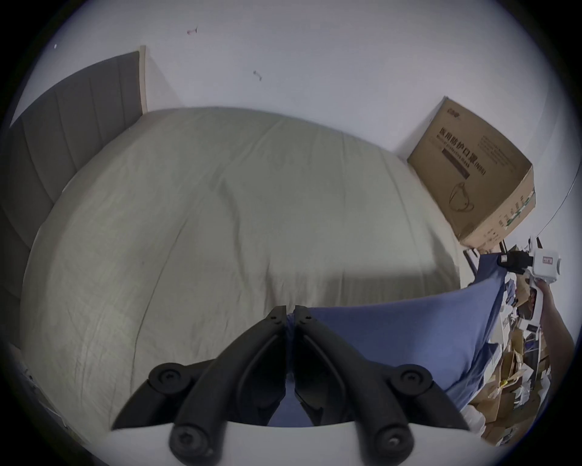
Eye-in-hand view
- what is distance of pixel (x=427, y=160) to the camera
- 688 millimetres
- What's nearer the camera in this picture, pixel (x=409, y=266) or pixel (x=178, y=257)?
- pixel (x=178, y=257)
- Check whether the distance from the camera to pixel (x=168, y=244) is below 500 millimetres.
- yes
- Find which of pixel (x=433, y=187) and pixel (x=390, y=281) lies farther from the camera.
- pixel (x=433, y=187)
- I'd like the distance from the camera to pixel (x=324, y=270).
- 269 millimetres
